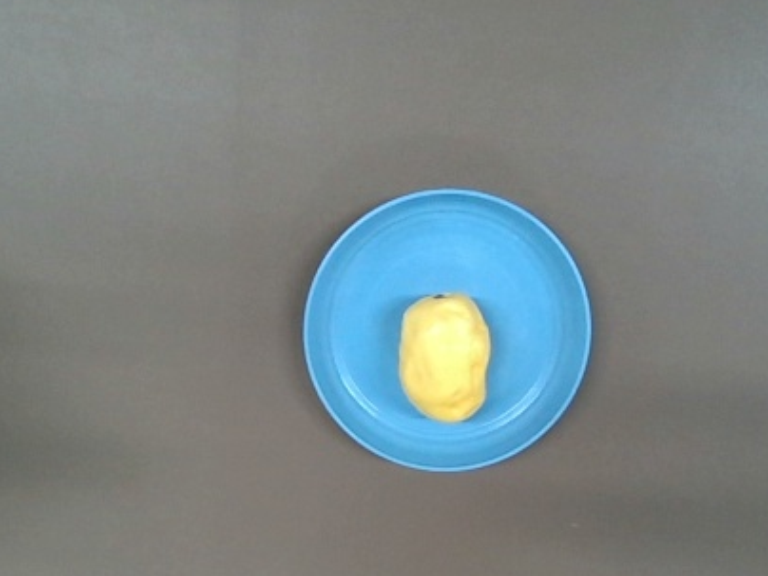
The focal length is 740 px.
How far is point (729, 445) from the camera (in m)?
0.544
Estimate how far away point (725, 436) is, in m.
0.543
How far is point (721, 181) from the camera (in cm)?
49.7
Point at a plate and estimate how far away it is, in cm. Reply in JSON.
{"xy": [436, 242], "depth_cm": 51.3}
